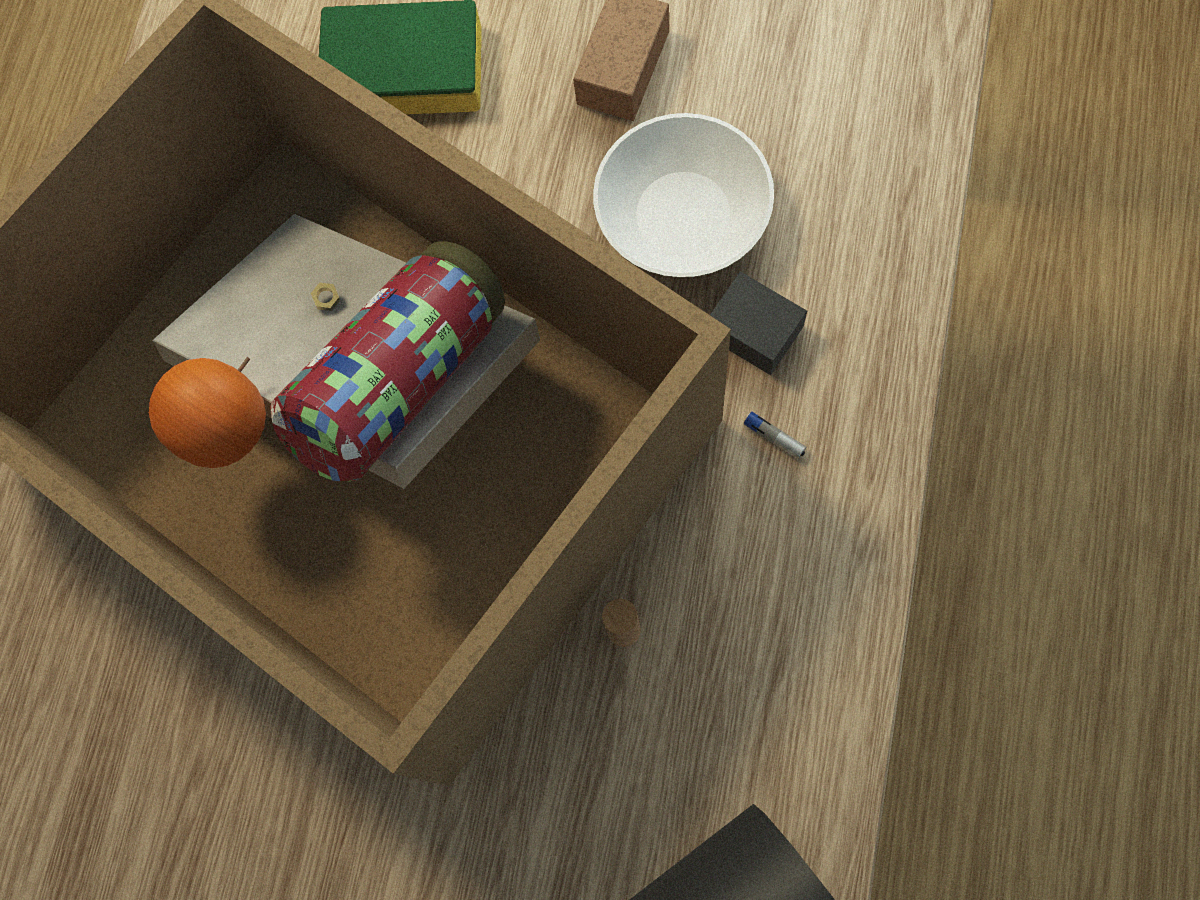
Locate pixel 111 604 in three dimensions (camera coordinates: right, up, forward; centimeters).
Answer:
(-32.8, -10.4, 89.7)

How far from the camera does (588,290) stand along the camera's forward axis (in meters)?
0.808

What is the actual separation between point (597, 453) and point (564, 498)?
0.125ft

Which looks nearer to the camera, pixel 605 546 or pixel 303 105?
pixel 605 546

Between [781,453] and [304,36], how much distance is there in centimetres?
48.1

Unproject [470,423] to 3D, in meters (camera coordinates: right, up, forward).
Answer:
(-0.089, 0.018, 0.914)

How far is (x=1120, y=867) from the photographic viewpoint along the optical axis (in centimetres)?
144.0

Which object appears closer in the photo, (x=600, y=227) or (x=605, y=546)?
(x=605, y=546)

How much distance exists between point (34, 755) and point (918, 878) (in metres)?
0.956

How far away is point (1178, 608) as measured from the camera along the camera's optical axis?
151.3 centimetres

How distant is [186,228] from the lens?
0.949m

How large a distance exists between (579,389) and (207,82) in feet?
1.037

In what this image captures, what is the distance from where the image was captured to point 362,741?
0.693 m

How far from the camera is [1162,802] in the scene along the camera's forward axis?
1456 mm

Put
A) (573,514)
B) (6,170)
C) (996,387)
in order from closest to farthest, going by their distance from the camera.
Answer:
(573,514)
(996,387)
(6,170)

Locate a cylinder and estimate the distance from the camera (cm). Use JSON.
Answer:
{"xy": [621, 622], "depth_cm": 81.5}

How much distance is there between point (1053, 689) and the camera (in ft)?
4.910

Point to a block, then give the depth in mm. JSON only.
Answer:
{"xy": [759, 322], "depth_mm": 894}

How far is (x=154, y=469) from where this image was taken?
91.9 centimetres
